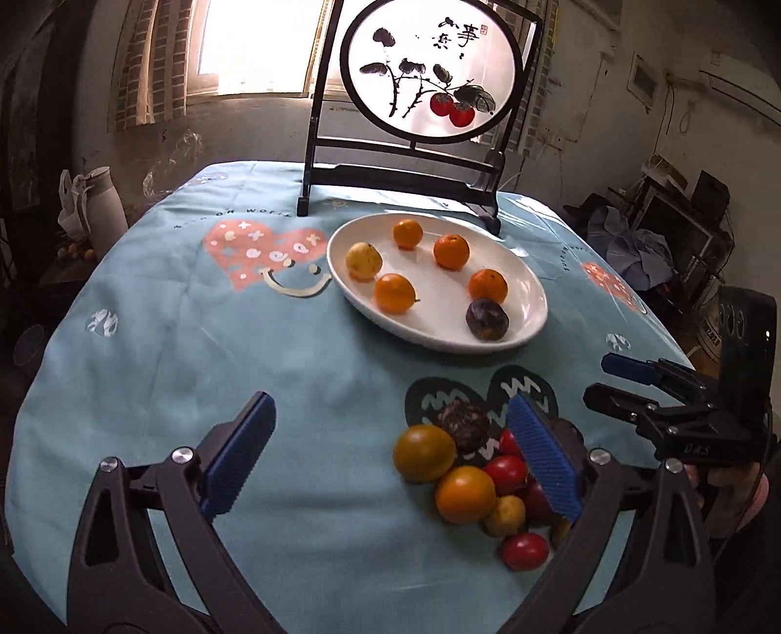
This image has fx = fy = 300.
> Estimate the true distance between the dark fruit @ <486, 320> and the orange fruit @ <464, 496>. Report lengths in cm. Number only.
16.5
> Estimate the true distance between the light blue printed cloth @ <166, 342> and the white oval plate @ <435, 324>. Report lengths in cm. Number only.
24.6
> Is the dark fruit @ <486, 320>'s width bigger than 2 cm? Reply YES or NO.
YES
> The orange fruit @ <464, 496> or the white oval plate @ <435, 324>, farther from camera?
white oval plate
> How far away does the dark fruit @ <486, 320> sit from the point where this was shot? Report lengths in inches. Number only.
10.6
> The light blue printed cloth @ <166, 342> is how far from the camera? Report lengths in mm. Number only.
197
